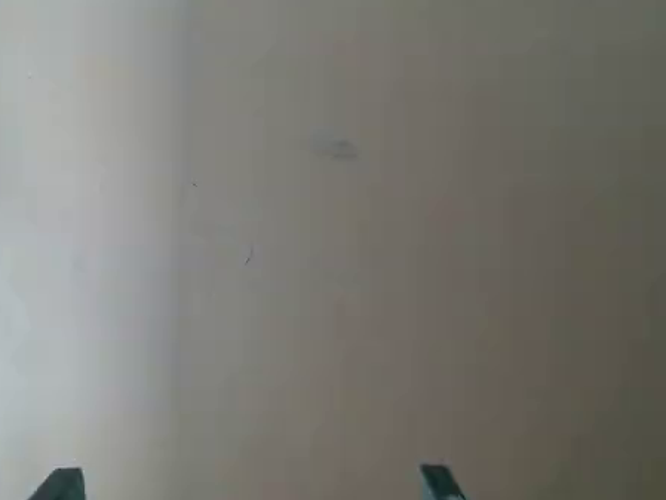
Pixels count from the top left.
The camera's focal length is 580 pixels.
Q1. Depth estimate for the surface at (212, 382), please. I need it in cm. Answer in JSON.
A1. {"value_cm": 63.4}

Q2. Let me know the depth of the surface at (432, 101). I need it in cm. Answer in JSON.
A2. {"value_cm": 62.6}

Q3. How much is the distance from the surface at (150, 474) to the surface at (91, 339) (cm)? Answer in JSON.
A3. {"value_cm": 17.0}

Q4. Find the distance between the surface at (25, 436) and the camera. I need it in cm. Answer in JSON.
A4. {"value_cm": 62.7}

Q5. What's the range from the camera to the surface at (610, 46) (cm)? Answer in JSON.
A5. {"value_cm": 63.3}

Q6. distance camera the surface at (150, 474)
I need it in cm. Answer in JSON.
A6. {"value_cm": 63.7}

